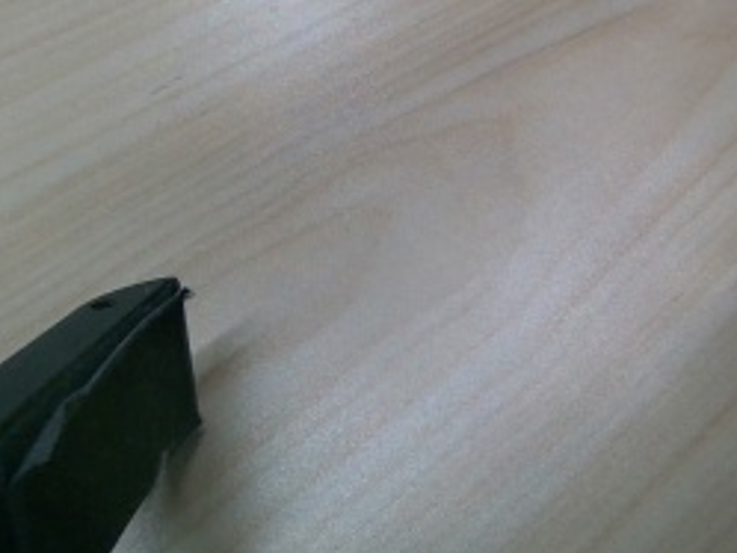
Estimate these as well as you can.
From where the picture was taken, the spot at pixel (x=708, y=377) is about 9.9cm away.
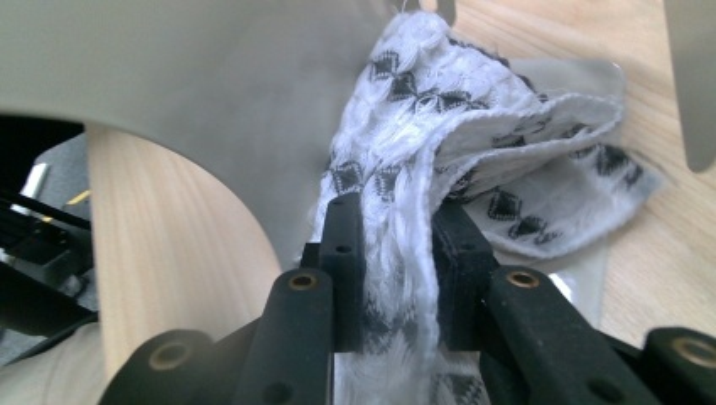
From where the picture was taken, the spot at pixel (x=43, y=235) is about 116.9cm away.
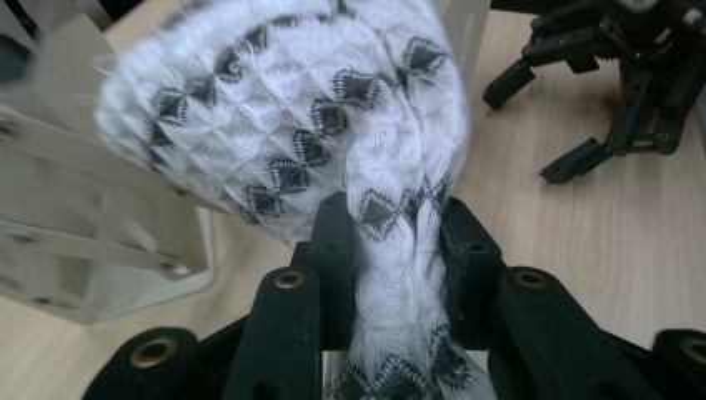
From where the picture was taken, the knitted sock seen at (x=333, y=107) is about 9.3cm away.
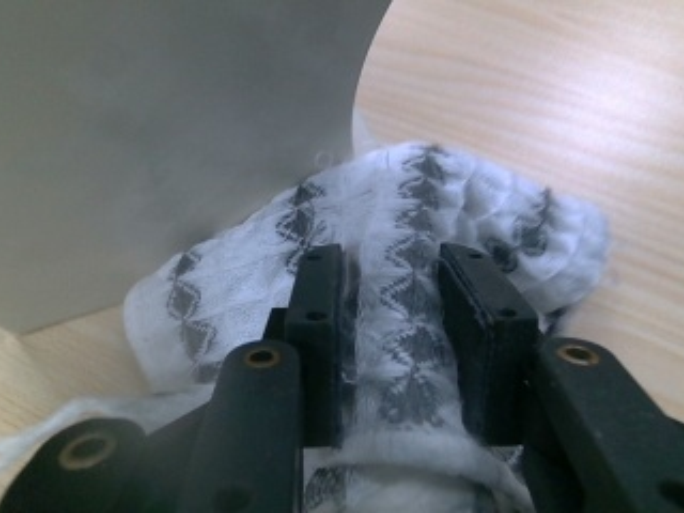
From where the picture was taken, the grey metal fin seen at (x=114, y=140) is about 10.6cm away.
